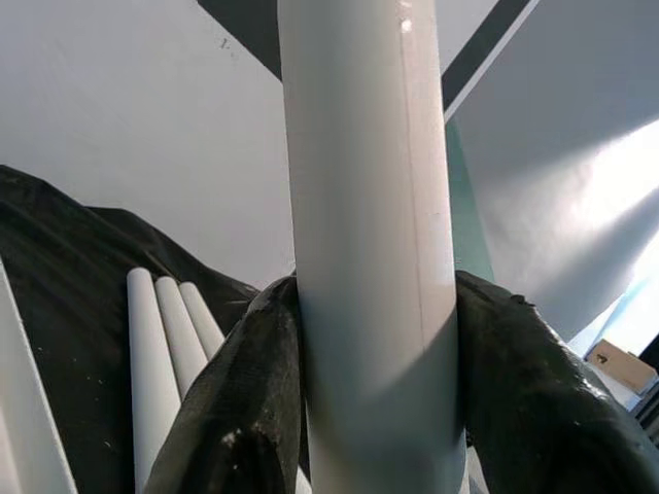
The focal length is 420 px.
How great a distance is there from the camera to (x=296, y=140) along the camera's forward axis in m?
0.08

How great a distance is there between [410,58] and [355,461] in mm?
77

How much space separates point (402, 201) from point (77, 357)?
30.5cm

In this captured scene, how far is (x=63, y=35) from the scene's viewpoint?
446mm

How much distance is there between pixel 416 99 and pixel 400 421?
60 mm

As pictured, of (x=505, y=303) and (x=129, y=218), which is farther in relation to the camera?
(x=129, y=218)

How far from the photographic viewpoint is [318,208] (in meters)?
0.08

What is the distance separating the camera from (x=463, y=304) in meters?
0.08

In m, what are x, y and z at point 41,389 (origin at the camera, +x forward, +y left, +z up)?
(0.216, 0.154, -0.074)

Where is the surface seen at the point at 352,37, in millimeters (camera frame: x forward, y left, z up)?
(76, -3, 38)

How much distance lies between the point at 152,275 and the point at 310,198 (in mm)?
456

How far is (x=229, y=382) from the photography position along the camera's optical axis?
62 millimetres

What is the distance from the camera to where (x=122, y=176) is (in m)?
0.55

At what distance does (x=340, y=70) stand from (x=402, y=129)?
16mm

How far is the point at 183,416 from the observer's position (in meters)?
0.06

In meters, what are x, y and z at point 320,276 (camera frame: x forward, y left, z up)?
(0.080, 0.003, -0.005)

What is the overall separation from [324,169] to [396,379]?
0.133ft

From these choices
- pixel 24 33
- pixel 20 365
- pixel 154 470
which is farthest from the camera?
pixel 24 33

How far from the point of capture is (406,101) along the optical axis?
77 mm

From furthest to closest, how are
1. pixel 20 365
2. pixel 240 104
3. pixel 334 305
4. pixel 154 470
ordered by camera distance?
pixel 240 104
pixel 20 365
pixel 334 305
pixel 154 470

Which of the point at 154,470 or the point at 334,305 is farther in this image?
the point at 334,305

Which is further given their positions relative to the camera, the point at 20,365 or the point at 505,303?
the point at 20,365

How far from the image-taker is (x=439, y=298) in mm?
78
